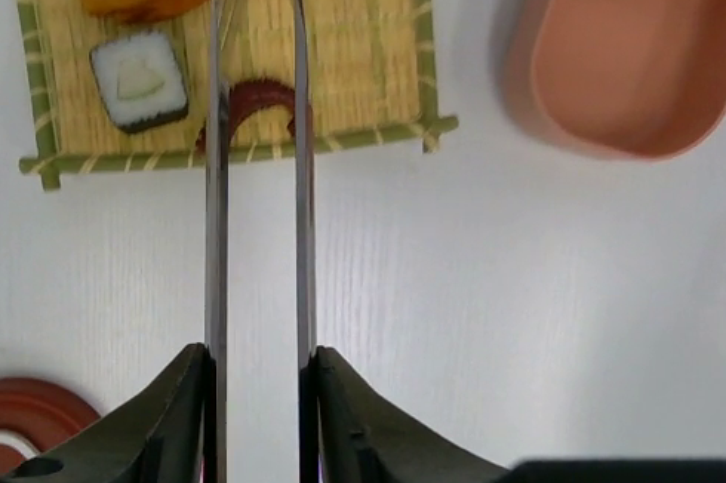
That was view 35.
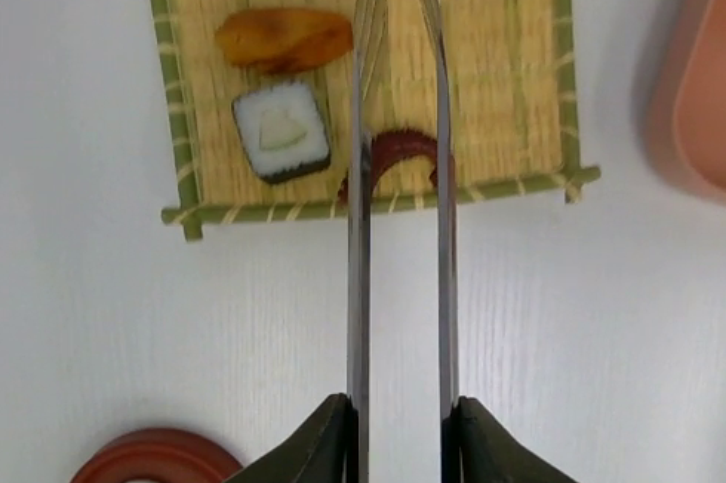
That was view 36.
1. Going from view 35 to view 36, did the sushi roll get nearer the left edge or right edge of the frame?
right edge
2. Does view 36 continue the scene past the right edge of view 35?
no
